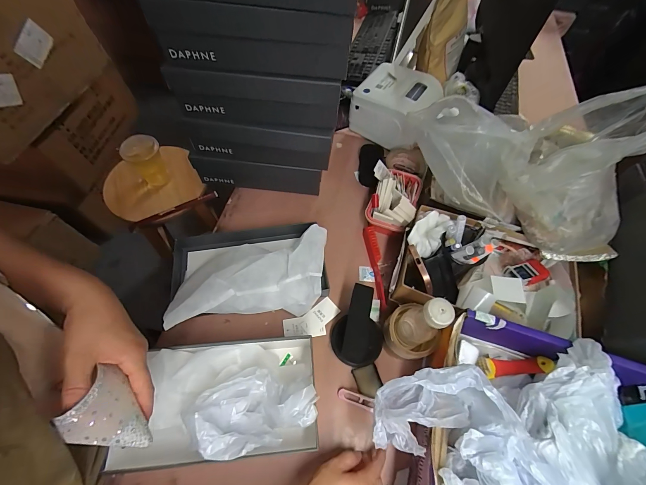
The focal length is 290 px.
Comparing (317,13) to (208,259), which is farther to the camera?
(208,259)

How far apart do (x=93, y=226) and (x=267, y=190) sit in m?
1.023

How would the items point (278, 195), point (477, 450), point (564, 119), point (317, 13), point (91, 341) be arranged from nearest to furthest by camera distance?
1. point (91, 341)
2. point (477, 450)
3. point (317, 13)
4. point (564, 119)
5. point (278, 195)

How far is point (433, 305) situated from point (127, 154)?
30.78 inches

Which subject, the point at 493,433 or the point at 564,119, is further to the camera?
the point at 564,119

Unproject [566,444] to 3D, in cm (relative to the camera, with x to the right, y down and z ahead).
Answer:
(28.9, 23.8, 34.5)

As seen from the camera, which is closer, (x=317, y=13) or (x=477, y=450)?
(x=477, y=450)

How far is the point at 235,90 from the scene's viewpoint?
502 mm

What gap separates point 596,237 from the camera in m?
0.511

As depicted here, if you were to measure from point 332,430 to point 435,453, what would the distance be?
0.192 meters

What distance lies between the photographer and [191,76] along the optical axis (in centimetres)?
47.9

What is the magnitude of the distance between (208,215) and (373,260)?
58.0 cm

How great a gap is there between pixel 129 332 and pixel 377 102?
70.8 cm

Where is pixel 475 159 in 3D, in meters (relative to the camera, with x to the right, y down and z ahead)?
(0.284, -0.155, 0.543)

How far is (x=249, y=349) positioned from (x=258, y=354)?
19mm

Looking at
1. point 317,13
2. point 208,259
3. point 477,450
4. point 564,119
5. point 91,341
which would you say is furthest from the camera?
point 208,259

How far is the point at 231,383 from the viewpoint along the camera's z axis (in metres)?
0.435

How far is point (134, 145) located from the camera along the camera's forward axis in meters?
0.733

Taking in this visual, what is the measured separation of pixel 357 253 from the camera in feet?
2.133

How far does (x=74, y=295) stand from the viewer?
302mm

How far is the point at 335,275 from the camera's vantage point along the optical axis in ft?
2.077

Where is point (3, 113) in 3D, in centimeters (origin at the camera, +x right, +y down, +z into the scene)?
(-81.8, -33.1, 74.6)

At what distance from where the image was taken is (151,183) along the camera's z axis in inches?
32.42
